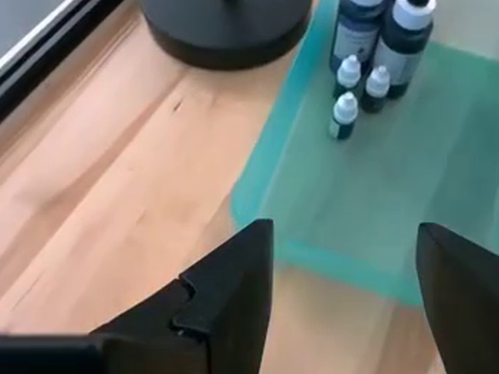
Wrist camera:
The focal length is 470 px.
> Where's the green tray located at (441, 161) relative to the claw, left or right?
Right.
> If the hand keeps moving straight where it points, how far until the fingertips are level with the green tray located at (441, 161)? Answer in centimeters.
25.6 cm.
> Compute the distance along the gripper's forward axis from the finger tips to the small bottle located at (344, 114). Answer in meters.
0.245 m.
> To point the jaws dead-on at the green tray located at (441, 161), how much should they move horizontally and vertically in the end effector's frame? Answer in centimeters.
Right 9.3 cm and down 6.9 cm.
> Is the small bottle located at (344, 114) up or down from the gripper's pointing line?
Down.
